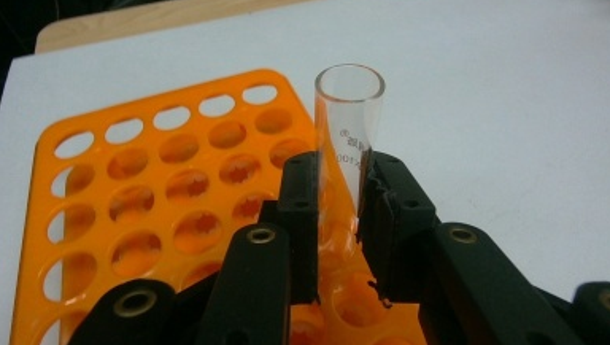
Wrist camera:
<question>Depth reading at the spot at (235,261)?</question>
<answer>Approximately 65 mm.</answer>
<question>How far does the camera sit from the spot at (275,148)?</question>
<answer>Approximately 156 mm.</answer>
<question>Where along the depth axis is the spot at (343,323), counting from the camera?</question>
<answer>I'd say 109 mm.</answer>
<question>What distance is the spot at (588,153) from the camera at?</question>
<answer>Roughly 211 mm.</answer>
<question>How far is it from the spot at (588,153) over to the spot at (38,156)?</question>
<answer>That's roughly 301 mm.</answer>
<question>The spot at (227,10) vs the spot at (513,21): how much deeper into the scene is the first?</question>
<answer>Depth difference is 56 mm.</answer>
